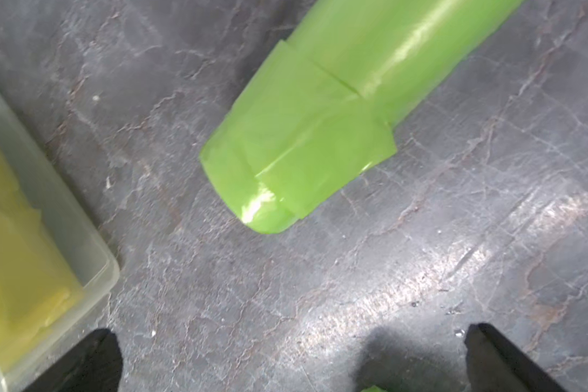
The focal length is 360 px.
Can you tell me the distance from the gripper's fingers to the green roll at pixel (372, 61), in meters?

0.085

